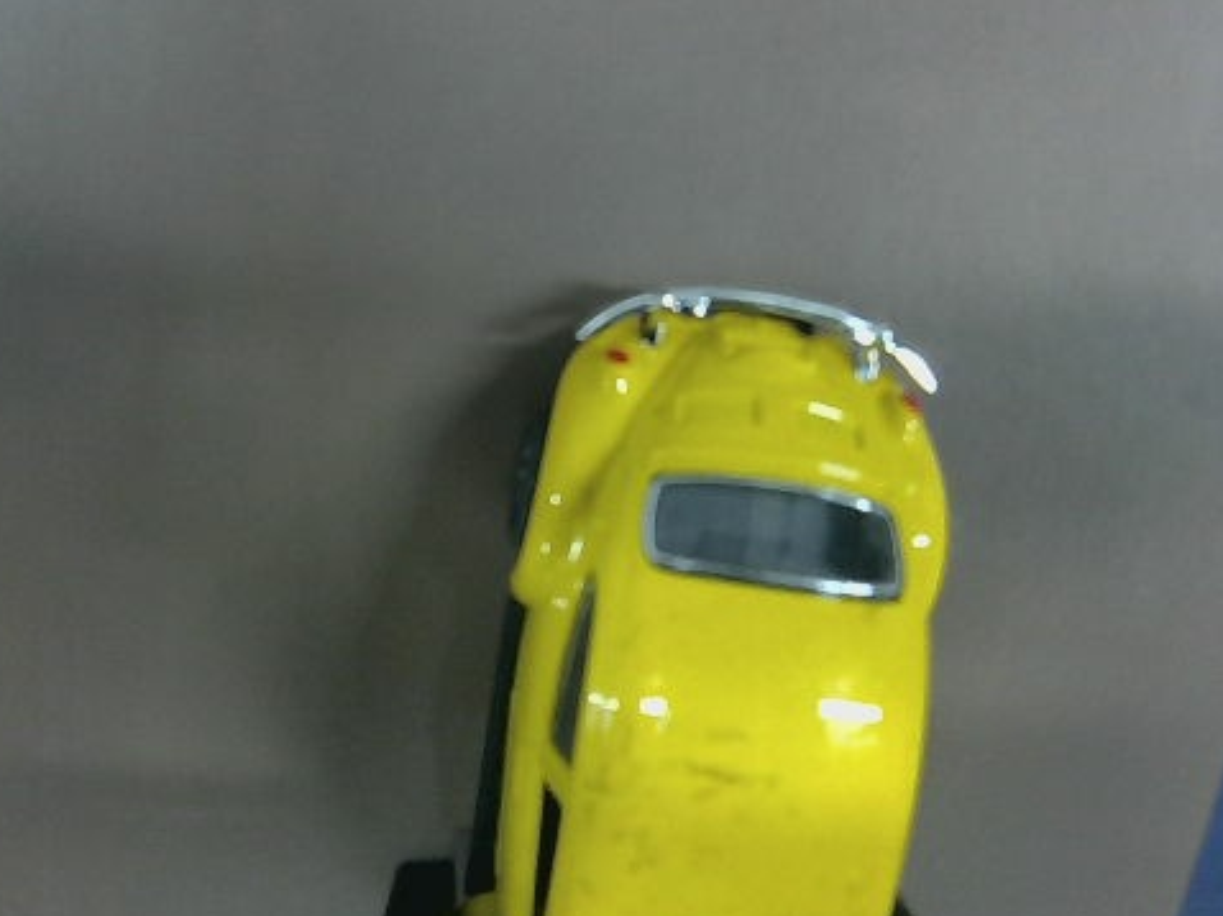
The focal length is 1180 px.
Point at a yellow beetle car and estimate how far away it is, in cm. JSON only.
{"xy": [730, 566], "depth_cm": 11.6}
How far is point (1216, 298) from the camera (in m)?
0.146
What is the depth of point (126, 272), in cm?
14.4
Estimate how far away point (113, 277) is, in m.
0.144
